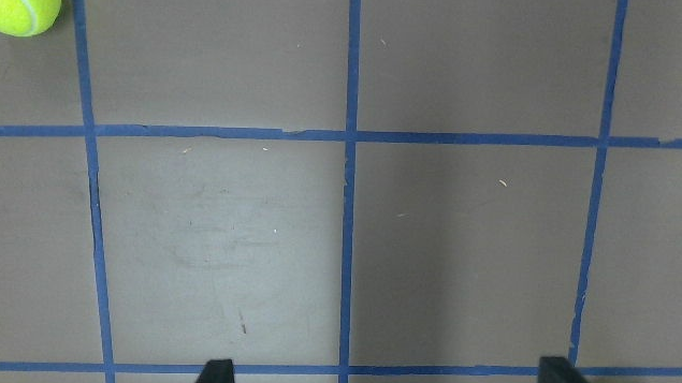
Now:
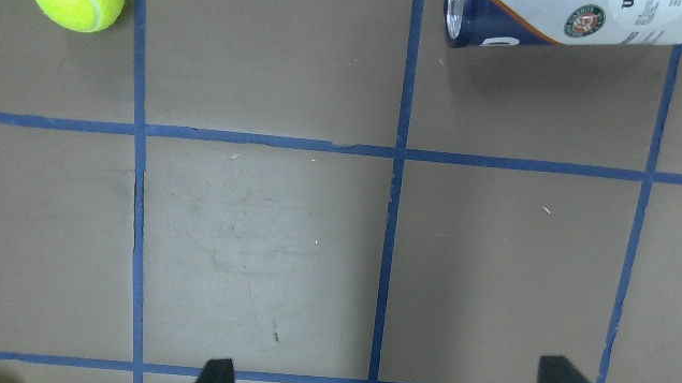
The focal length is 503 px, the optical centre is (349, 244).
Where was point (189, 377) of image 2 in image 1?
[161, 374]
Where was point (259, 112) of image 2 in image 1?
[206, 104]
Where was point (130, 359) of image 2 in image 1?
[101, 361]
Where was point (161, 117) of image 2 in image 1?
[109, 116]
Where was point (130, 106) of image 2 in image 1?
[78, 108]
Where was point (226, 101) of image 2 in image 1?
[172, 96]
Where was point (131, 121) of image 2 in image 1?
[80, 123]
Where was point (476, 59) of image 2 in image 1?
[419, 36]
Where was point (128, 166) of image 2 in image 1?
[81, 168]
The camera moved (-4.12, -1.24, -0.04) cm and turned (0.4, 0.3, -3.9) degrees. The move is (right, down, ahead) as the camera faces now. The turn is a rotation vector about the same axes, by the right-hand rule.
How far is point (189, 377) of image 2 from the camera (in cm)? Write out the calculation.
Same point in image 1: (161, 374)
Lens distortion: small
Without the rotation = (161, 374) rotated by (-0.4, -0.3, 3.9) degrees = (149, 365)
Disparity in x = 149 - 189 = -40 px
Pixels from centre = 149 - 349 = -200 px
Depth = (focal length × move right - pixels from centre × move ahead) / disparity = (503 × (-4.12) - (-200) × (-0.04)) / (-40) = (-2072.36 - 8) / (-40) = -2080.36 / (-40) = 52.0 cm
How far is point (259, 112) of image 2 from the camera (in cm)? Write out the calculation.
Same point in image 1: (206, 104)
Lens distortion: small
Without the rotation = (206, 104) rotated by (-0.4, -0.3, 3.9) degrees = (213, 98)
Disparity in x = 213 - 259 = -46 px
Pixels from centre = 213 - 349 = -136 px
Depth = (focal length × move right - pixels from centre × move ahead) / disparity = (503 × (-4.12) - (-136) × (-0.04)) / (-46) = (-2072.36 - 5.44) / (-46) = -2077.8 / (-46) = 45.2 cm
